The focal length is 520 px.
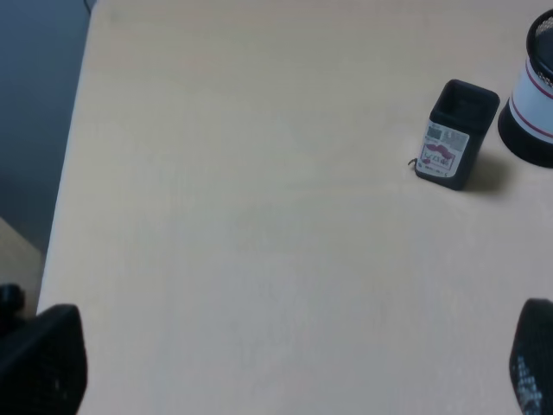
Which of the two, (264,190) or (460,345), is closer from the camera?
(460,345)

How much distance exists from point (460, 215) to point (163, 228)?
24.1cm

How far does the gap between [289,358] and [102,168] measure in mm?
241

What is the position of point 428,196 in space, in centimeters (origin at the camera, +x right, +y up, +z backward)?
(12.5, 0.7, -43.3)

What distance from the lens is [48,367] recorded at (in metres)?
0.094

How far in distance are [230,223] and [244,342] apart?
10.1 centimetres

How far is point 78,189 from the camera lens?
465 mm

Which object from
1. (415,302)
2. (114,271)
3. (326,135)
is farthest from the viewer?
(326,135)

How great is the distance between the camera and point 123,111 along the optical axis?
51.0 cm

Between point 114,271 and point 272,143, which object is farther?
point 272,143

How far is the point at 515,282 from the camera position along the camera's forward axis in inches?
15.34

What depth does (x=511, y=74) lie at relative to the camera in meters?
0.494

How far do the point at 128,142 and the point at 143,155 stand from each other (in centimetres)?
2.2

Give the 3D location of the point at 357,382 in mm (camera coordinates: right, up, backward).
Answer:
(55, -121, -361)

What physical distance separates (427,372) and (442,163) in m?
0.158

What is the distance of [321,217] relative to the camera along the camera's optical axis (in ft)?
1.412

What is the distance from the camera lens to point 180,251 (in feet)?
1.394

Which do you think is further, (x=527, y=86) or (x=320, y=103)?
(x=320, y=103)

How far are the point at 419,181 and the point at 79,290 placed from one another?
289 millimetres

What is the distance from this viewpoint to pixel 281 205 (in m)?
0.440

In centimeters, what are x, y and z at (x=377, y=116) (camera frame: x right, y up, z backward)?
(9.2, 8.1, -48.1)

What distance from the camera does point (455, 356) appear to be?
36.5cm

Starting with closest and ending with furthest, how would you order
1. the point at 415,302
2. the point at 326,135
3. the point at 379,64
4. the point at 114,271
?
1. the point at 415,302
2. the point at 114,271
3. the point at 326,135
4. the point at 379,64
